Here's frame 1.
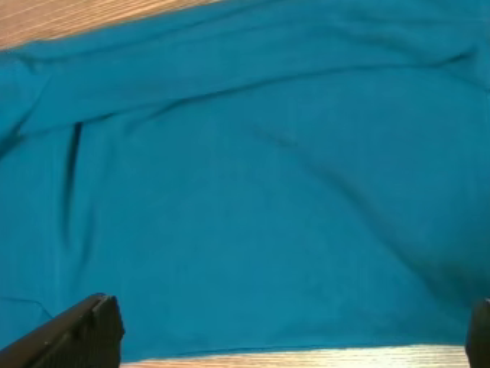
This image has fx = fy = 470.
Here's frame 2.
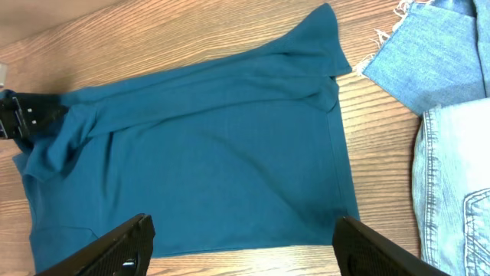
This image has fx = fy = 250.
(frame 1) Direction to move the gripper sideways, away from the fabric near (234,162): right.
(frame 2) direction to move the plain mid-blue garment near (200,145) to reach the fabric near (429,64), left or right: right
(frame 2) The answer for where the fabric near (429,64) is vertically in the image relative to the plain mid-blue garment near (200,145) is up.
